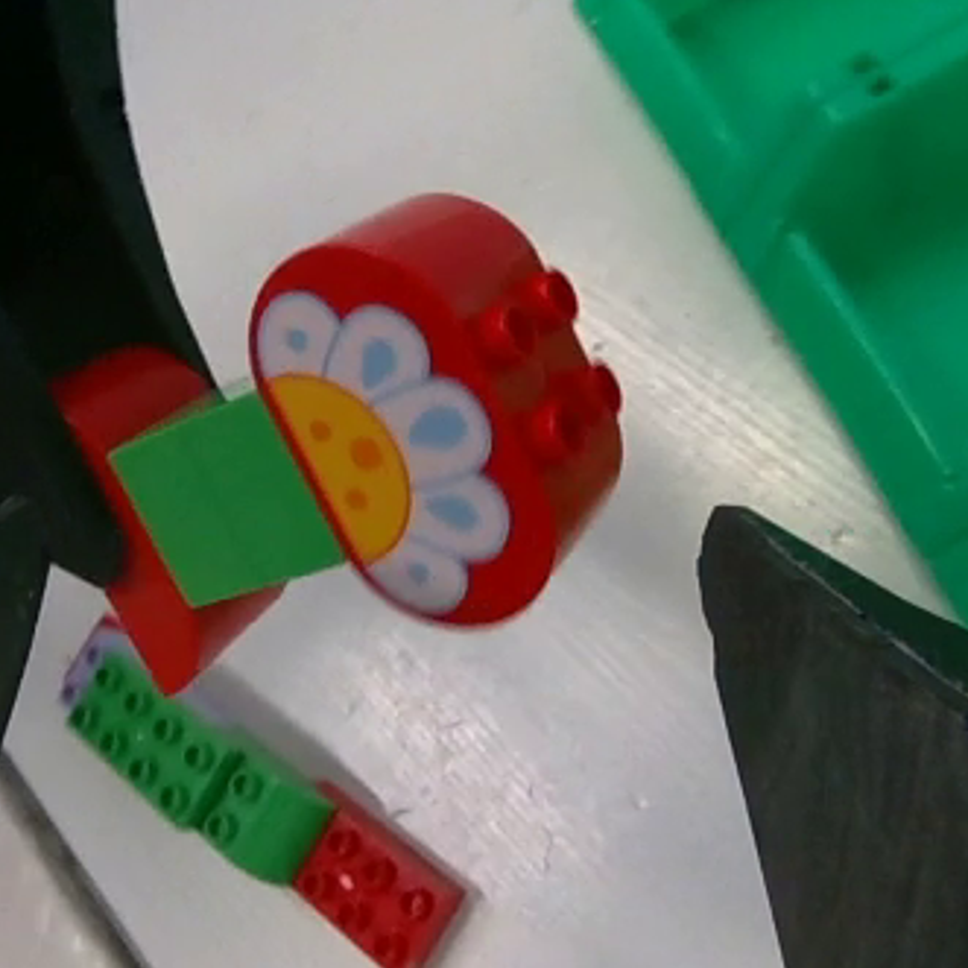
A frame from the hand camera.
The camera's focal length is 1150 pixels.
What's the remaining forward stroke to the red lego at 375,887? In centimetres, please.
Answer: 3.0 centimetres
